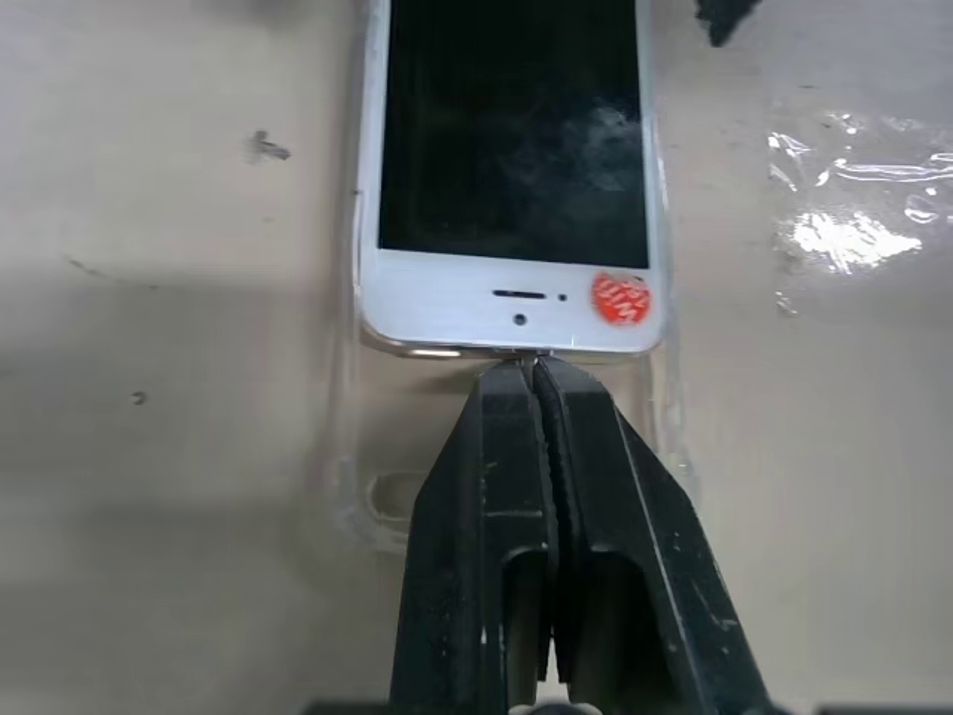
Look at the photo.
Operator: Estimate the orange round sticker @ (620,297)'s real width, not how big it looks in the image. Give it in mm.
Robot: 10 mm.
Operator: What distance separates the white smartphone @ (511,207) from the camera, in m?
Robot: 0.106 m.
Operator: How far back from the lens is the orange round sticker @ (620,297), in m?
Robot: 0.105 m.
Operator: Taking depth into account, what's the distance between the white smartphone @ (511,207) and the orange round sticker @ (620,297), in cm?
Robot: 2.5 cm.
